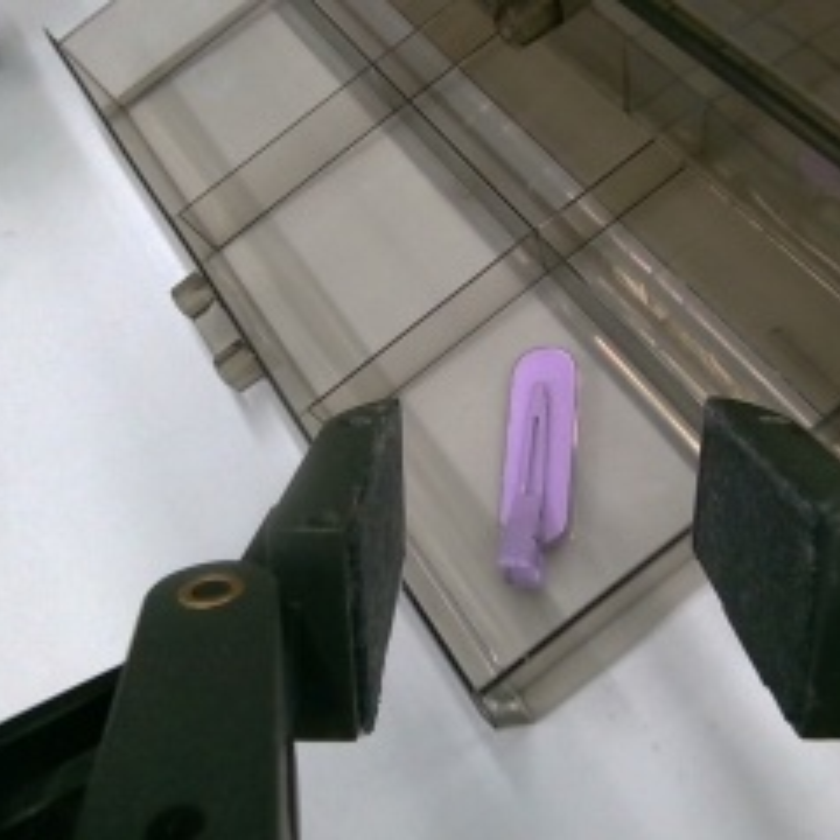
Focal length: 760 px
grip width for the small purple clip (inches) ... 0.6
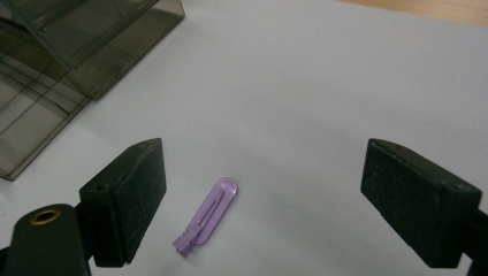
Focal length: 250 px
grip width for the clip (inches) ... 0.6
